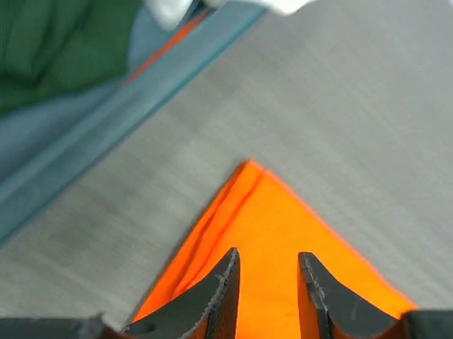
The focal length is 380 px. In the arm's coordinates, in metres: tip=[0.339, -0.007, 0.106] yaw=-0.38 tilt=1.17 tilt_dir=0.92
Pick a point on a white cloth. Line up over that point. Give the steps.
White cloth: at (169, 1)
Where the gripper would land: (190, 272)
Offset right in the image ≈ -0.042 m
Offset up in the image ≈ 0.118 m
Image right, in the arm's axes = (cos(yaw), sin(yaw)) = (cos(-0.38), sin(-0.38)) = (0.929, -0.371)
Image up, in the arm's axes = (-sin(yaw), cos(yaw)) = (0.371, 0.929)
Move = offset right × image right + offset up × image up = -0.042 × (0.929, -0.371) + 0.118 × (0.371, 0.929) = (0.005, 0.125) m
Goal = tip + move = (0.339, -0.007) + (0.005, 0.125) = (0.344, 0.118) m
Length of the move = √(0.005² + 0.125²) = 0.125 m
Lined up before moving (within 0.02 m)? 0.125 ≥ 0.02, so no
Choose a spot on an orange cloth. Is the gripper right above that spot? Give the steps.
Orange cloth: at (254, 214)
Where the gripper would land: (190, 272)
Offset right in the image ≈ 0.044 m
Offset up in the image ≈ 0.041 m
Image right, in the arm's axes = (cos(yaw), sin(yaw)) = (cos(-0.38), sin(-0.38)) = (0.929, -0.371)
Image up, in the arm's axes = (-sin(yaw), cos(yaw)) = (0.371, 0.929)
Move = offset right × image right + offset up × image up = 0.044 × (0.929, -0.371) + 0.041 × (0.371, 0.929) = (0.056, 0.022) m
Goal = tip + move = (0.339, -0.007) + (0.056, 0.022) = (0.395, 0.015) m
Length of the move = √(0.056² + 0.022²) = 0.060 m
Lined up (within 0.02 m)? 0.060 ≥ 0.02, so no
